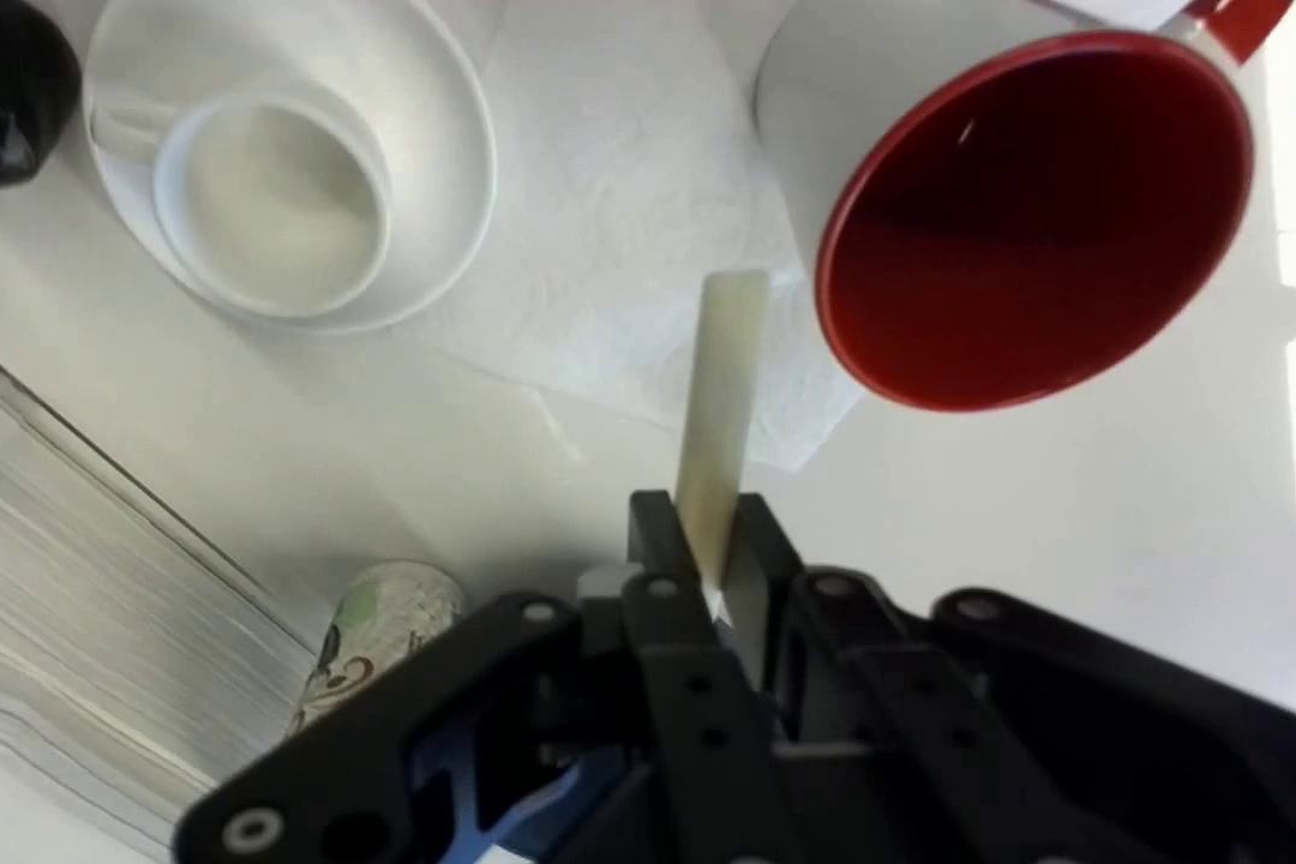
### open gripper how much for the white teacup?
2.5 inches

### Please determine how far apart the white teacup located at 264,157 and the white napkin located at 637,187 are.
4.7 inches

